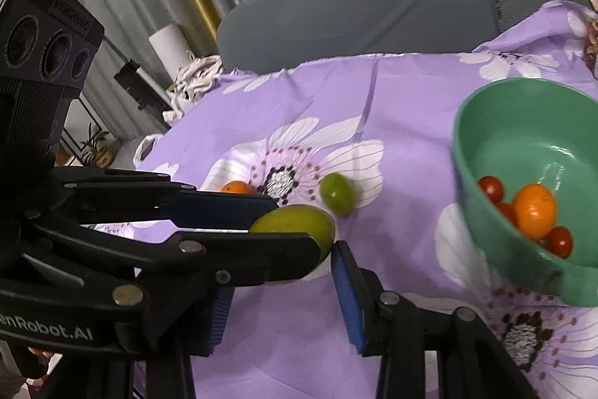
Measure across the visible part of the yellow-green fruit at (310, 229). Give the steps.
Physical size ≈ 3.2 cm
Edge pixels: (267, 213), (334, 239)
Size in pixels = √((334 - 267)² + (239 - 213)²) = 72 px
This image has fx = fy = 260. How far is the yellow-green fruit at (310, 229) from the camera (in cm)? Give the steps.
Distance = focal length × physical size / size in pixels = 260 × 3.2 / 72 = 11.6 cm
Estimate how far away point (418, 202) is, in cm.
20.1
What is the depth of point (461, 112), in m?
0.173
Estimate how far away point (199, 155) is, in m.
0.447
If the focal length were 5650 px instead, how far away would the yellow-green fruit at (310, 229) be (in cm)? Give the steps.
Distance = focal length × physical size / size in pixels = 5650 × 3.2 / 72 = 251.1 cm
